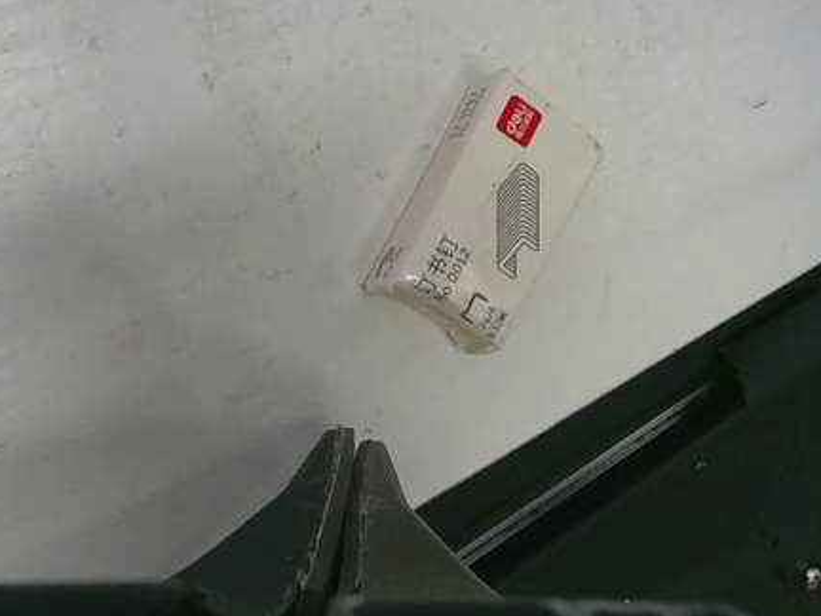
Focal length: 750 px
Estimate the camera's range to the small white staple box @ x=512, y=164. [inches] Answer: 6.1 in
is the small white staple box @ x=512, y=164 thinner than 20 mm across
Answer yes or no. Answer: No
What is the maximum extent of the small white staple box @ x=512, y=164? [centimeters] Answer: 5.1 cm
